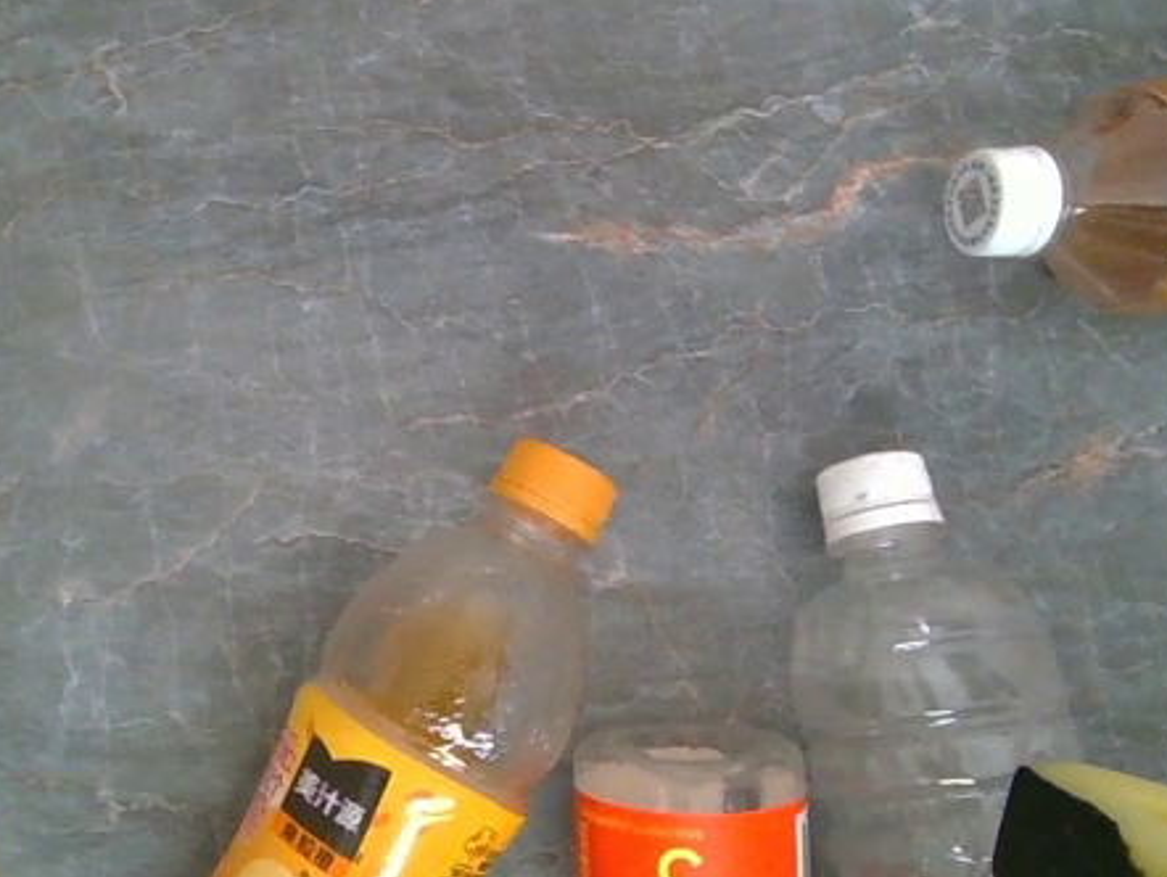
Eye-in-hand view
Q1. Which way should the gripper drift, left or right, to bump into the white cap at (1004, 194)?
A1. right

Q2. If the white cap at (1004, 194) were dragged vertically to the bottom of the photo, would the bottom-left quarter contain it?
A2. no

